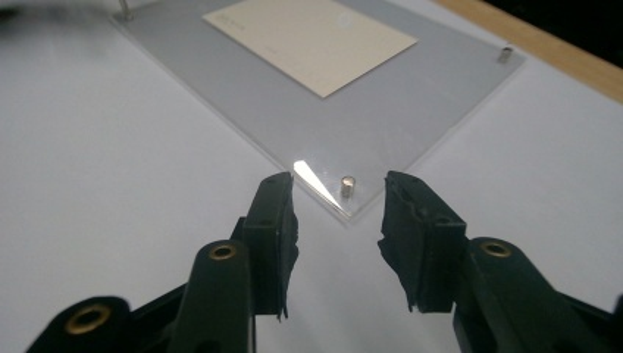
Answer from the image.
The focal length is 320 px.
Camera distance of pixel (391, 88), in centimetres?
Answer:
26.7 centimetres
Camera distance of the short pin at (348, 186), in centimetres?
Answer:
19.9 centimetres
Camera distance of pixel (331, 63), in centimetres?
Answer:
28.6 centimetres
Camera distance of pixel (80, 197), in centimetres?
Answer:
19.2 centimetres
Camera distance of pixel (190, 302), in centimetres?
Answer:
5.6 centimetres
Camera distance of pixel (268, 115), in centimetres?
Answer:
24.2 centimetres
